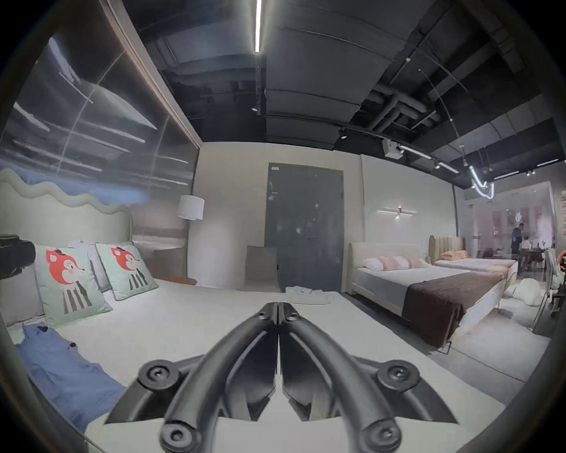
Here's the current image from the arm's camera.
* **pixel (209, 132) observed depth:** 117.5 in
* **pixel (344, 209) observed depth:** 120.8 in
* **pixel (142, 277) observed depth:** 35.0 in
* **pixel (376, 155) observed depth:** 128.5 in
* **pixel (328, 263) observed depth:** 116.9 in
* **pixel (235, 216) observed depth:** 113.2 in
